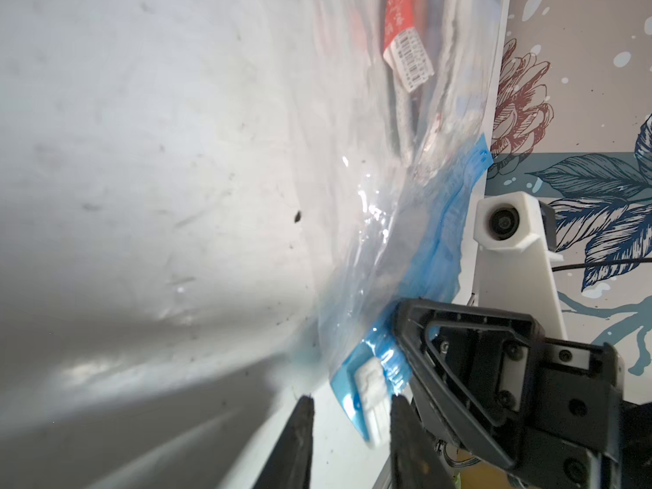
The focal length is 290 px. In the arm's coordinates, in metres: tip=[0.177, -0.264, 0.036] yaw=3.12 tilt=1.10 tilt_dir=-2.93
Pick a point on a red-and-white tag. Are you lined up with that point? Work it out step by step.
Red-and-white tag: pixel (401, 54)
Spot straight below the gripper: (293, 383)
Offset right in the image ~ 0.075 m
Offset up in the image ~ 0.116 m
Image right, in the arm's axes = (cos(yaw), sin(yaw)) = (cos(3.12), sin(3.12)) = (-1.000, 0.022)
Image up, in the arm's axes = (-sin(yaw), cos(yaw)) = (-0.022, -1.000)
Move = offset right * image right + offset up * image up = 0.075 * (-1.000, 0.022) + 0.116 * (-0.022, -1.000) = (-0.078, -0.114) m
New position = tip + move = (0.177, -0.264) + (-0.078, -0.114) = (0.099, -0.378) m
Distance to move = sqrt((-0.078)**2 + (-0.114)**2) = 0.138 m
Lined up (within 0.02 m)? 0.138 >= 0.02, so no
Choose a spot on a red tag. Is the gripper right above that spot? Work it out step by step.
Red tag: pixel (395, 7)
Spot straight below the gripper: (293, 383)
Offset right in the image ~ 0.066 m
Offset up in the image ~ 0.130 m
Image right, in the arm's axes = (cos(yaw), sin(yaw)) = (cos(3.12), sin(3.12)) = (-1.000, 0.022)
Image up, in the arm's axes = (-sin(yaw), cos(yaw)) = (-0.022, -1.000)
Move = offset right * image right + offset up * image up = 0.066 * (-1.000, 0.022) + 0.130 * (-0.022, -1.000) = (-0.069, -0.129) m
New position = tip + move = (0.177, -0.264) + (-0.069, -0.129) = (0.108, -0.393) m
Distance to move = sqrt((-0.069)**2 + (-0.129)**2) = 0.146 m
Lined up (within 0.02 m)? 0.146 >= 0.02, so no
